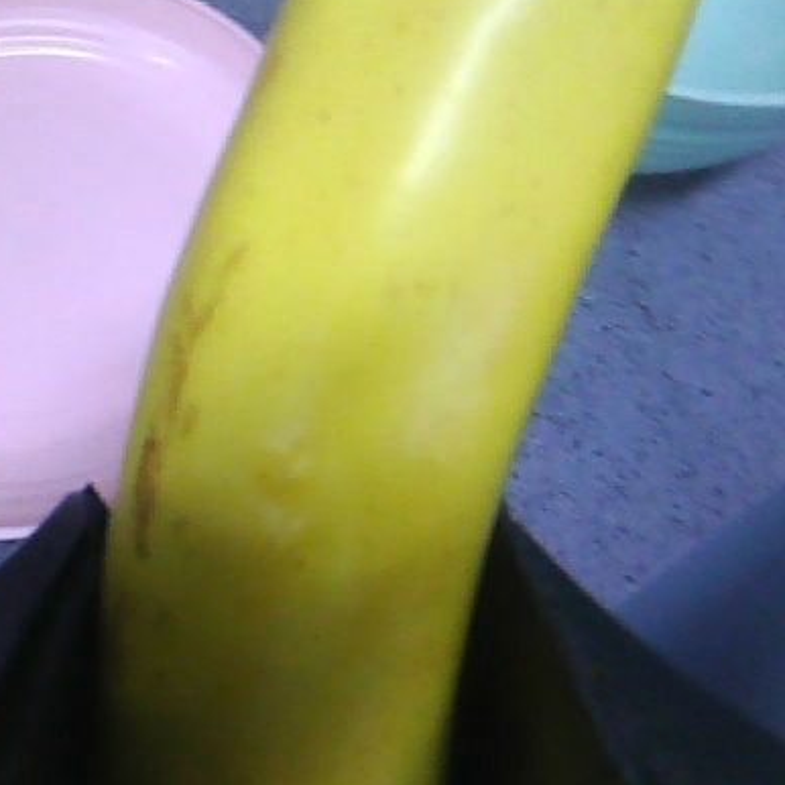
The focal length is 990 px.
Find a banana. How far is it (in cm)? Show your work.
Position in the image: (383, 377)
Edges: (162, 315), (522, 432)
Apparent size = sqrt((522 - 162)^2 + (432 - 315)^2) = 379 px
Real size ≈ 3.6 cm
Distance from the camera = focal length * real size / apparent size = 990 * 3.6 / 379 = 9.4 cm
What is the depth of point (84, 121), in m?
0.34
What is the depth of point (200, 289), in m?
0.09
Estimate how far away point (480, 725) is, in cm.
10.0
